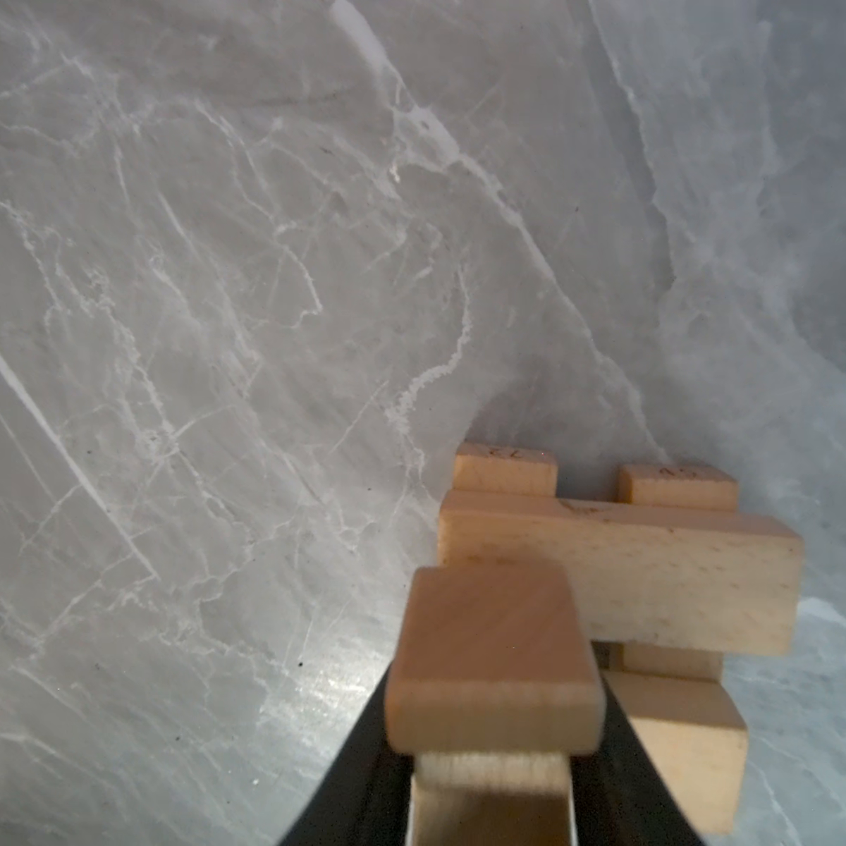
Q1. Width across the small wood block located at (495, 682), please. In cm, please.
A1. 2.9cm

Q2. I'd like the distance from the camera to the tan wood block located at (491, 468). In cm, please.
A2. 11.2cm

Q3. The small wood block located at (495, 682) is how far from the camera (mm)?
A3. 64mm

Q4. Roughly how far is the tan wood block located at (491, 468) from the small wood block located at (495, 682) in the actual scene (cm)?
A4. 5.3cm

